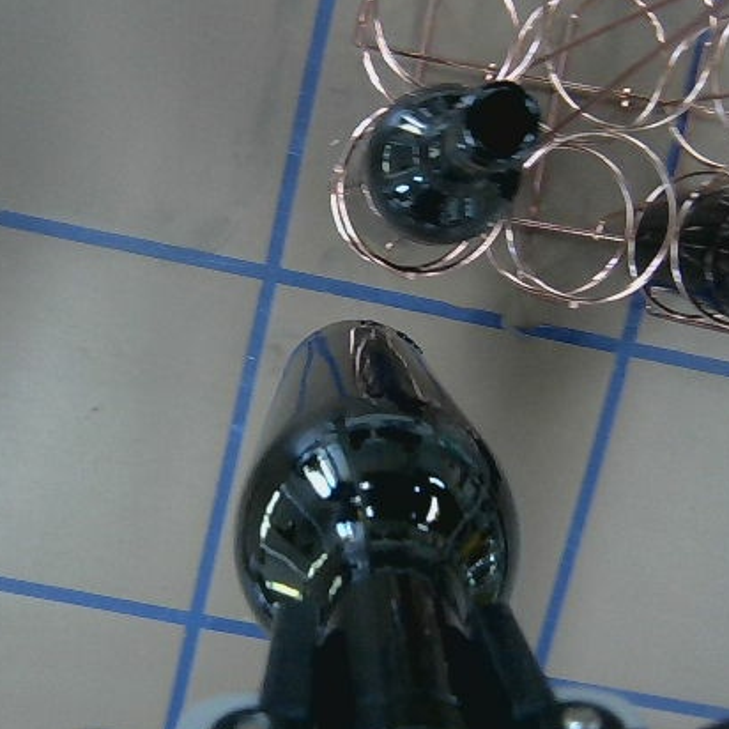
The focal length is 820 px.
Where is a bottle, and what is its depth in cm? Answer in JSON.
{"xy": [452, 145], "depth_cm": 28.9}
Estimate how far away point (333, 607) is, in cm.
15.3
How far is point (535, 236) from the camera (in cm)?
52.1
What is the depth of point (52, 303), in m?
0.518
